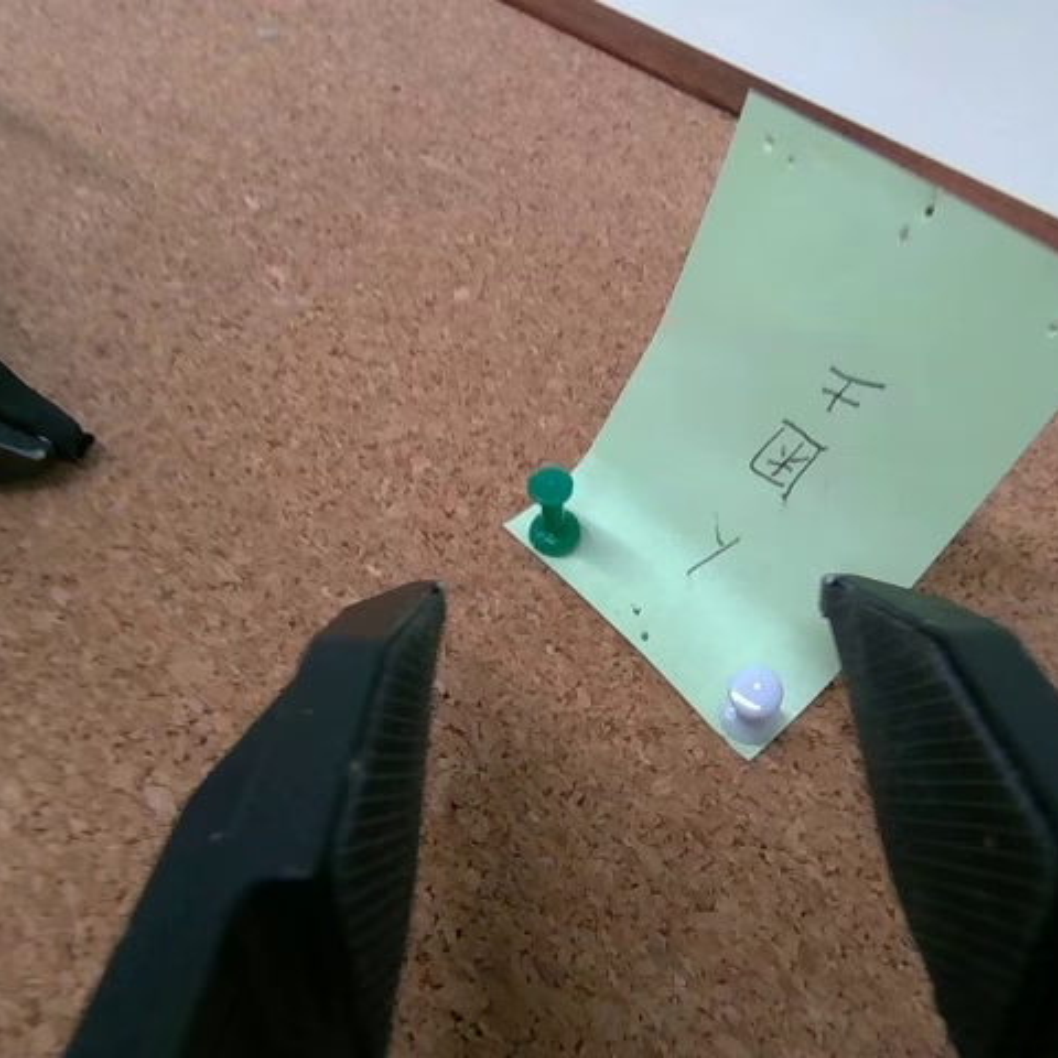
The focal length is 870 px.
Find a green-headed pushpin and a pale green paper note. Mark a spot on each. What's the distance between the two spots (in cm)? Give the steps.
Green-headed pushpin: pixel (552, 486), depth ≈ 12.5 cm
Pale green paper note: pixel (832, 263), depth ≈ 11.0 cm
Gap in the image plane ≈ 4.5 cm
Depth gap = 12.5 − 11.0 = 1.5 cm
Straight-line distance = √(gap in the image plane² + depth gap²) = √(4.5² + 1.5²) = 4.7 cm
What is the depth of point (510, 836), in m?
0.107
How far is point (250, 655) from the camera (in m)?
0.120
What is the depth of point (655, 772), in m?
0.113
